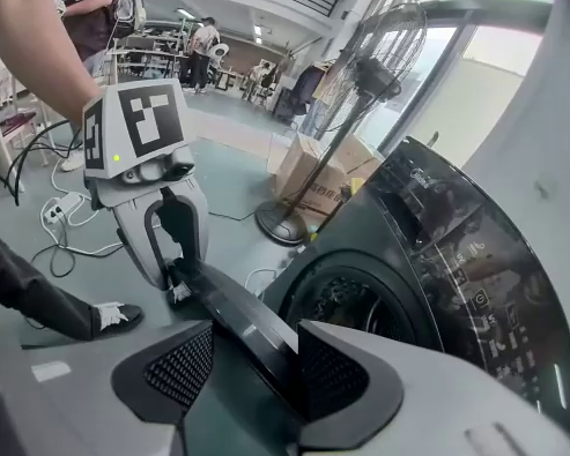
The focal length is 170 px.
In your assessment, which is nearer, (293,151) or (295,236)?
(295,236)

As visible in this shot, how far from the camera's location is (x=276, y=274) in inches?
38.12

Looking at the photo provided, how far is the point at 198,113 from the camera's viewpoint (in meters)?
2.224

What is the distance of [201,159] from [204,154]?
0.125m

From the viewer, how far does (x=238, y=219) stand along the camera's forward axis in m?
1.107

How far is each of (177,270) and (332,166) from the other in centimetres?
124.6

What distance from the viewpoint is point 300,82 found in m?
2.869

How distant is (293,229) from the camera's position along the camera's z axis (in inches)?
48.68

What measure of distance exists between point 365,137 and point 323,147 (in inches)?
35.04

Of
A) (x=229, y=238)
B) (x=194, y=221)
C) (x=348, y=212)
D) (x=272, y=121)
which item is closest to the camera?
(x=194, y=221)

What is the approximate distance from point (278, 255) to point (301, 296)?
56.1 centimetres

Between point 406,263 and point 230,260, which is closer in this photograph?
point 406,263

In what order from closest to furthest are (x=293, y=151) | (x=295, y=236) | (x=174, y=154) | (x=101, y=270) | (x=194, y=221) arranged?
(x=174, y=154), (x=194, y=221), (x=101, y=270), (x=295, y=236), (x=293, y=151)

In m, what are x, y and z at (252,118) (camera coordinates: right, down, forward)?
(-0.554, -2.109, 3.014)

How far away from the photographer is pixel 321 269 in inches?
17.25

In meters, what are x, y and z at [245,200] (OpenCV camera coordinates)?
(-0.289, -0.210, 1.269)

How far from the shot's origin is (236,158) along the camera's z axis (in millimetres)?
1649

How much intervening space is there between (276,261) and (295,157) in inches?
30.57

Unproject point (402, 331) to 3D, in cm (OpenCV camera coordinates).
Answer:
(17.3, 14.3, 20.8)

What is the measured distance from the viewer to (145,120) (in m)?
0.097

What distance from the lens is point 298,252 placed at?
1.130m

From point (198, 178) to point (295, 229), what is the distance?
826 mm

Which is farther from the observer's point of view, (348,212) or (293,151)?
(293,151)
